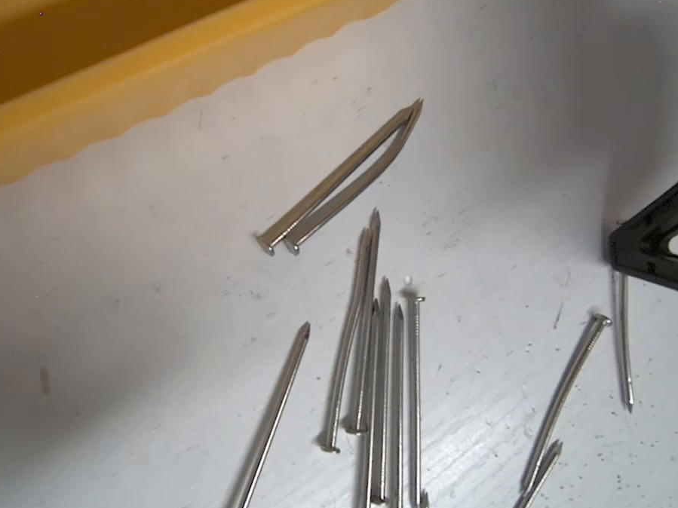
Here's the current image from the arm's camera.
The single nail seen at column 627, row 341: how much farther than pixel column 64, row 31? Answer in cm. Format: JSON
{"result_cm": 5.9}

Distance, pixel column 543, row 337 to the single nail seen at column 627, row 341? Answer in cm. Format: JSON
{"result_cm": 4.2}

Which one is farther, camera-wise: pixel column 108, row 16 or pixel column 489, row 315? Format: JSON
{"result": "pixel column 489, row 315"}

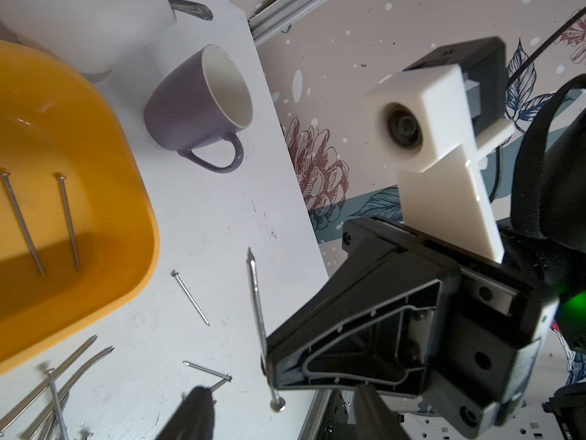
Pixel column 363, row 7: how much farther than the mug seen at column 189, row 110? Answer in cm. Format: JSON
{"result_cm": 33.2}

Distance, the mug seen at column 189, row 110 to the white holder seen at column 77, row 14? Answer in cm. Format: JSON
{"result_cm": 10.9}

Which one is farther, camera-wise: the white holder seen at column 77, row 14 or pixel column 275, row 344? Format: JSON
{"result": "white holder seen at column 77, row 14"}

